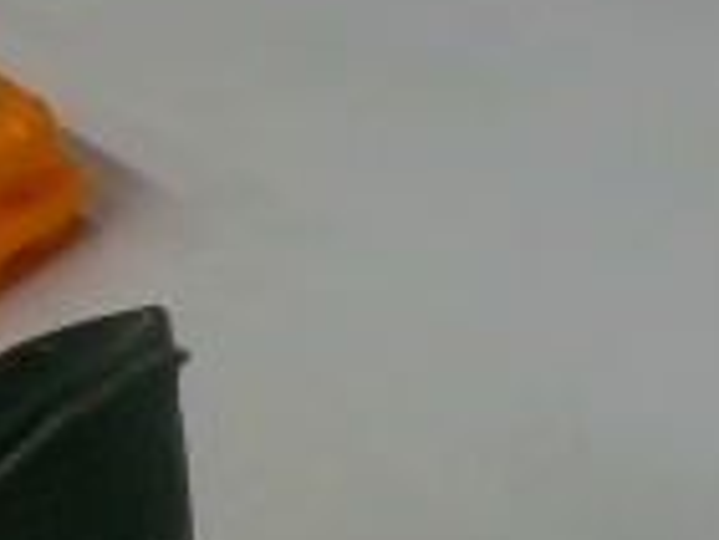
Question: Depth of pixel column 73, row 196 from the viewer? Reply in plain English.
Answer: About 36.7 centimeters from the camera.

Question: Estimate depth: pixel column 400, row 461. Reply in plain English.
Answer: Looks like 27.0 centimeters.

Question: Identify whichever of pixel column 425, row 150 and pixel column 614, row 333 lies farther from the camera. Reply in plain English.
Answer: That's pixel column 425, row 150.

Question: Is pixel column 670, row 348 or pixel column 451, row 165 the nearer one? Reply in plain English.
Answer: Pixel column 670, row 348 is nearer the lens.

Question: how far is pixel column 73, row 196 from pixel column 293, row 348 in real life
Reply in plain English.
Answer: Looks like 9.8 centimeters.

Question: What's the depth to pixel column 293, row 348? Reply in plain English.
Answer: About 31.1 centimeters.

